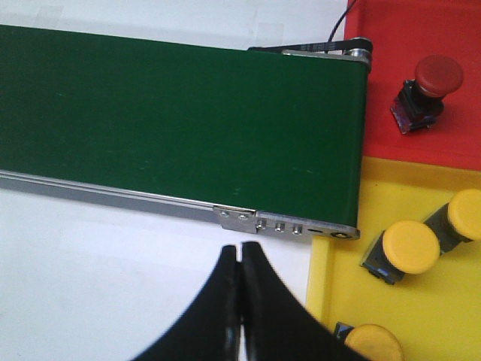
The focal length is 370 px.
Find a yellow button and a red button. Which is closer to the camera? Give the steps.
Yellow button: at (409, 242), depth: about 26.3 cm
Red button: at (438, 73), depth: about 31.0 cm
Comparison: 26.3 < 31.0
Closer to the camera: yellow button
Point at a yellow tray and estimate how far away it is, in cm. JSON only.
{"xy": [431, 308], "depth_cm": 31.4}
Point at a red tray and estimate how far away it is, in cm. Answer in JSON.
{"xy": [408, 30], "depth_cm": 41.8}
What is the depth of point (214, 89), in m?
0.33
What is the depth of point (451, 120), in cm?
37.6
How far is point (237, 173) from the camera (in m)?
0.30
